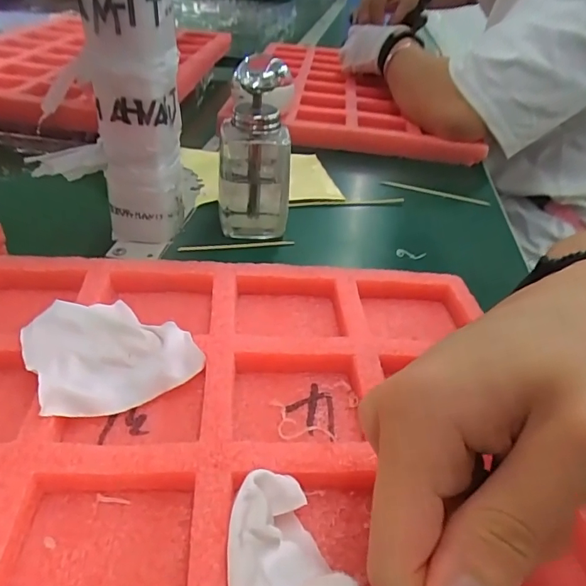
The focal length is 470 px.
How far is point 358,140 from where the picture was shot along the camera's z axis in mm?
583

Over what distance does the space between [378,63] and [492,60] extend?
20.5cm

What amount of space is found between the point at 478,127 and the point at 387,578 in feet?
1.859

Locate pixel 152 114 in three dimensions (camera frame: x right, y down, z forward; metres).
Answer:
(-0.096, -0.121, 0.321)

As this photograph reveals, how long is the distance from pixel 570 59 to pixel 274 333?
0.515 m

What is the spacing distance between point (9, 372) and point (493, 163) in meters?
0.698

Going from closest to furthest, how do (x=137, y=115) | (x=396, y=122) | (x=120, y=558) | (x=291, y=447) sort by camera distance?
(x=120, y=558) → (x=291, y=447) → (x=137, y=115) → (x=396, y=122)

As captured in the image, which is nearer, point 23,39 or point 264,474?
point 264,474

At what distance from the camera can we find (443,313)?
0.323 m

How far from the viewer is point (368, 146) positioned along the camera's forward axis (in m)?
0.585

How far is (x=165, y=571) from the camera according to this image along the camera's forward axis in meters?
0.178

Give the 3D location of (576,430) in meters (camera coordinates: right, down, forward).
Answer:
(0.072, 0.035, 0.121)

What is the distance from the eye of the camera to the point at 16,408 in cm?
22.7

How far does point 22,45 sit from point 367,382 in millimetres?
791

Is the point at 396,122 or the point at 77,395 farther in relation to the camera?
the point at 396,122

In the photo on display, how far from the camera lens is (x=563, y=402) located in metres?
0.124

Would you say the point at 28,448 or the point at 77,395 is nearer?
the point at 28,448

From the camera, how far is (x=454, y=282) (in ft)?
1.056

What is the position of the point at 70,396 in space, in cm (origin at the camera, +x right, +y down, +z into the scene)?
(-10.4, 4.9, 21.9)

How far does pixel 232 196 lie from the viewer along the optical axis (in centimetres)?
42.2

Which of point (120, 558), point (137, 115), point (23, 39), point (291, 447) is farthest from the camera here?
point (23, 39)

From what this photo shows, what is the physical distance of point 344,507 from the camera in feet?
0.673

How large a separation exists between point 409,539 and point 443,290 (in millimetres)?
222
